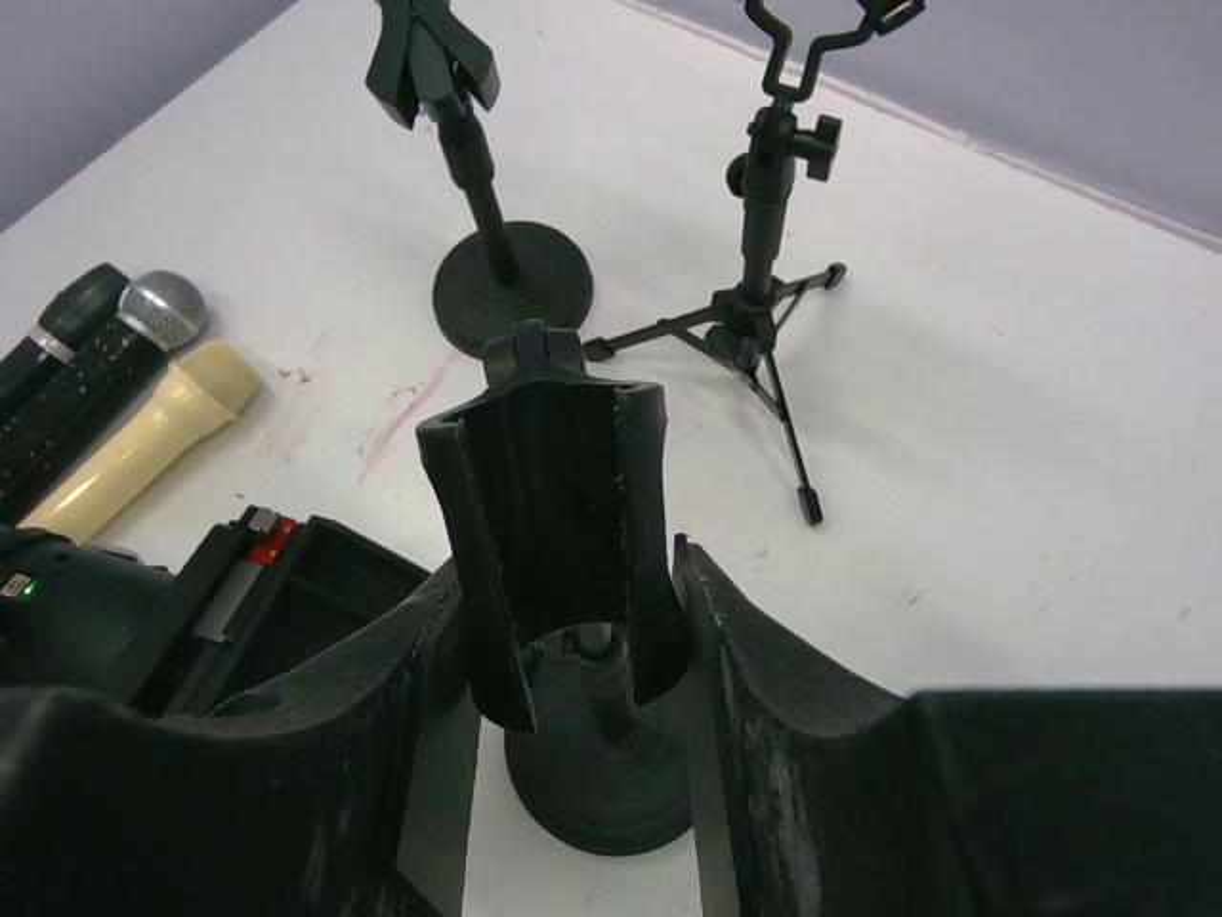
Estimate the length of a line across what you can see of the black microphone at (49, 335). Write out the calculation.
True span ≈ 3.2 cm
Edge pixels: (36, 323), (72, 357)
Apparent span = √((72 − 36)² + (357 − 323)²) = 50 px
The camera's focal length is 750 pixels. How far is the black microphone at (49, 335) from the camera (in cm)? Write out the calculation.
Depth = focal length × true span / apparent span = 750 × 3.2 / 50 = 48.0 cm
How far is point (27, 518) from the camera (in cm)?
44.6
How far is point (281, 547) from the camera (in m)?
0.236
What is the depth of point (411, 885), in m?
0.080
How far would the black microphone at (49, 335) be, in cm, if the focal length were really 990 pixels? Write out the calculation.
Depth = focal length × true span / apparent span = 990 × 3.2 / 50 = 63.4 cm
